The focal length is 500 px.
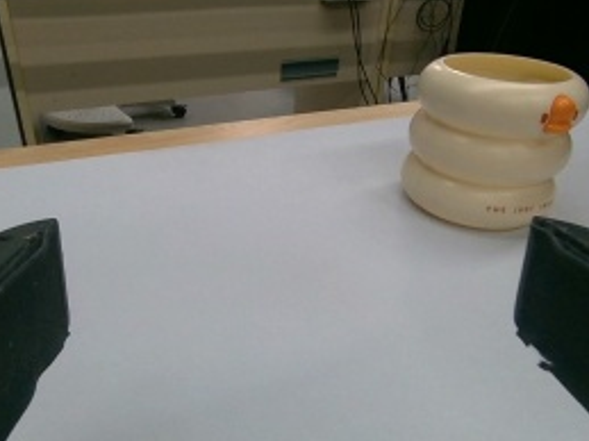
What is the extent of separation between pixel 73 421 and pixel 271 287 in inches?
4.83

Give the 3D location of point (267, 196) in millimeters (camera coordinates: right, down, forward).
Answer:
(-21, -18, 370)

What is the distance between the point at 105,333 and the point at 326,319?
112mm

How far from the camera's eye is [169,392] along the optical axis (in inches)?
8.36

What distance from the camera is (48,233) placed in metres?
0.08

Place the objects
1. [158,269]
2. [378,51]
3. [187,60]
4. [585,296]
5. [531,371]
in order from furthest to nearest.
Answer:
[378,51], [187,60], [158,269], [531,371], [585,296]

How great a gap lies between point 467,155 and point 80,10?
4.106 feet

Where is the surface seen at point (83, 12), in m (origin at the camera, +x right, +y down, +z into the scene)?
(-0.563, -0.556, 1.245)

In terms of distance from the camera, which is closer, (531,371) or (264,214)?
(531,371)

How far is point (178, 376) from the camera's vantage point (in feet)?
0.72

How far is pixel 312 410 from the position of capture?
21.2 cm

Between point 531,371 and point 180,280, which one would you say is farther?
point 180,280

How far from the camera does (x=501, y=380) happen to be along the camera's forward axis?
23.6 centimetres

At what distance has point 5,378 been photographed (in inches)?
2.68

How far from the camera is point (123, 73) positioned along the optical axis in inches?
54.45

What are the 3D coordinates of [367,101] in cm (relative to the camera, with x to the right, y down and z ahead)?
(25.8, -43.3, 181.9)

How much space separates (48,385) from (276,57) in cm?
149.3

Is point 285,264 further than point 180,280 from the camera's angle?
Yes

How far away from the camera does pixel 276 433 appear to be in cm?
20.1

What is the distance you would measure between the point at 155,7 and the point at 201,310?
4.239ft

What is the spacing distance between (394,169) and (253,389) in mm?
260

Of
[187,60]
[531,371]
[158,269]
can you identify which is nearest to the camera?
[531,371]

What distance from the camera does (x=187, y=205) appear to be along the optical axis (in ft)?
1.15
